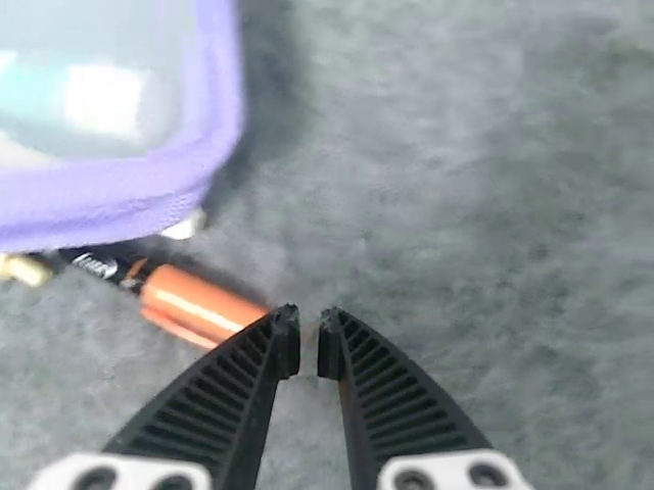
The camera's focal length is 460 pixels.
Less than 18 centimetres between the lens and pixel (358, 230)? yes
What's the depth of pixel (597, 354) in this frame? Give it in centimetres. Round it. 13 centimetres
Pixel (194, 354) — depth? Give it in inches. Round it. 5 inches
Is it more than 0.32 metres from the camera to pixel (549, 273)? no
